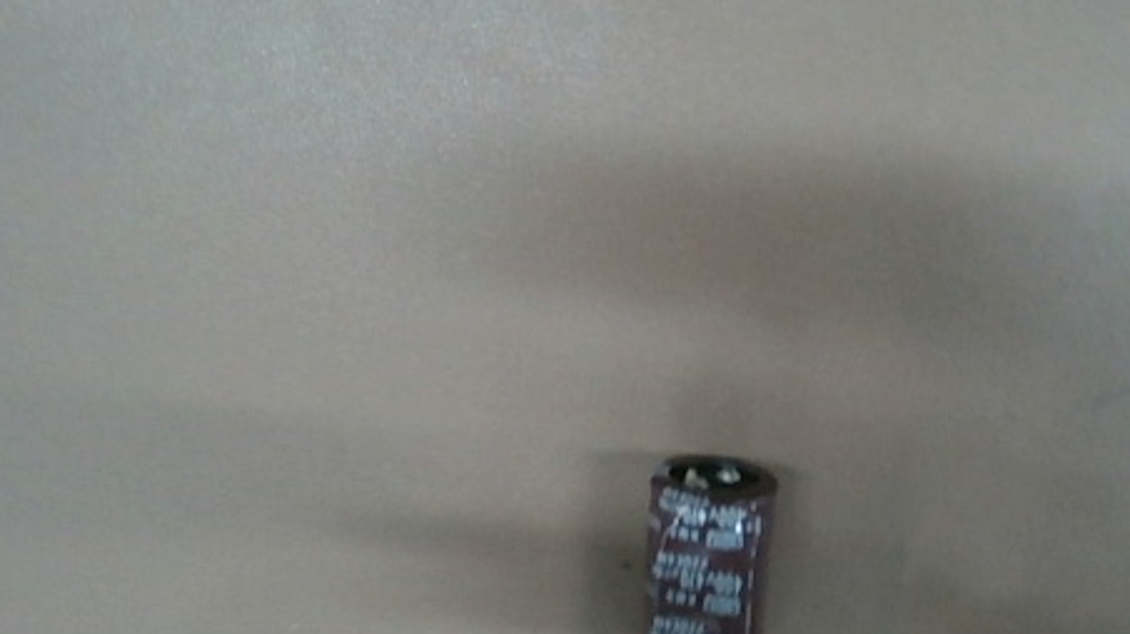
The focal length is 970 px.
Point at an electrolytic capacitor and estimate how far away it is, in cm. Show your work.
Position in the image: (707, 597)
Edges: (648, 593), (765, 602)
Size in pixels = sqrt((765 - 648)^2 + (602 - 593)^2) = 117 px
True size ≈ 2.7 cm
Distance = focal length * true size / size in pixels = 970 * 2.7 / 117 = 22.4 cm
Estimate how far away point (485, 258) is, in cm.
22.9
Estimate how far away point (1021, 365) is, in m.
0.232
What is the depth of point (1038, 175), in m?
0.221
